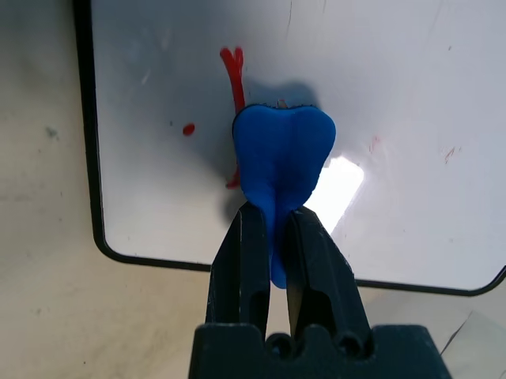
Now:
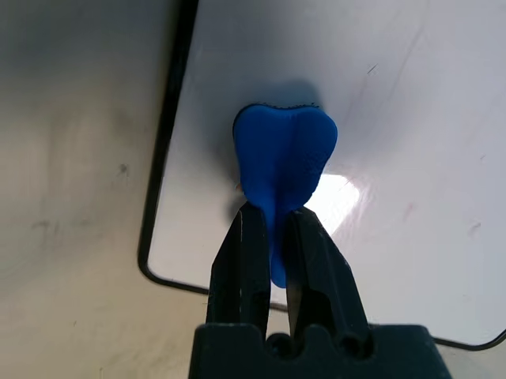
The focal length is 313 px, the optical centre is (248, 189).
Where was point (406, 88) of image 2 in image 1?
out of view
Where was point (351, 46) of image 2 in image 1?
out of view
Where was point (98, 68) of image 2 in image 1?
out of view
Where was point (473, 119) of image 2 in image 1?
out of view
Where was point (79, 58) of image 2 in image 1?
out of view
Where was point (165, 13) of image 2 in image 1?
out of view
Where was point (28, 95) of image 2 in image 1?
out of view
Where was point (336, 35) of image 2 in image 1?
out of view
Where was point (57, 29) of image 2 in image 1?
out of view
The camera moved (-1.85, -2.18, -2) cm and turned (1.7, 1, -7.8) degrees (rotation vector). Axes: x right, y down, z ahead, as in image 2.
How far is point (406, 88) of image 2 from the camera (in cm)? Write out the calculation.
In image 1: out of view, so can't triangulate
Depth ≈ 11.8 cm
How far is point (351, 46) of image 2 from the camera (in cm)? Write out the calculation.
In image 1: out of view, so can't triangulate
Depth ≈ 11.0 cm
